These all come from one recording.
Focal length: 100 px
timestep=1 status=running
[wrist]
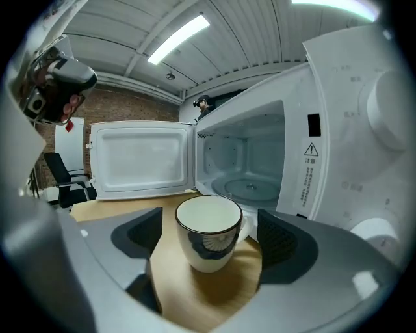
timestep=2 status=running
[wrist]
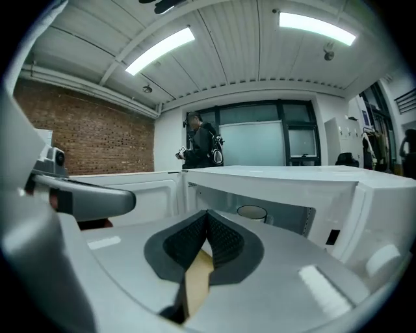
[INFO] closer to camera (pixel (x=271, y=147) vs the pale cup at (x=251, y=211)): The pale cup at (x=251, y=211)
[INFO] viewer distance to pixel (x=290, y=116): 1831 mm
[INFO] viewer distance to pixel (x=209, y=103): 2400 mm
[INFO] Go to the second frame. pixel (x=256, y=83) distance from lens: 1740 mm
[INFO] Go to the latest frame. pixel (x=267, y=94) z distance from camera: 1810 mm
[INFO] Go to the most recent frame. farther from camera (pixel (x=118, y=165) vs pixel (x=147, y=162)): Pixel (x=147, y=162)
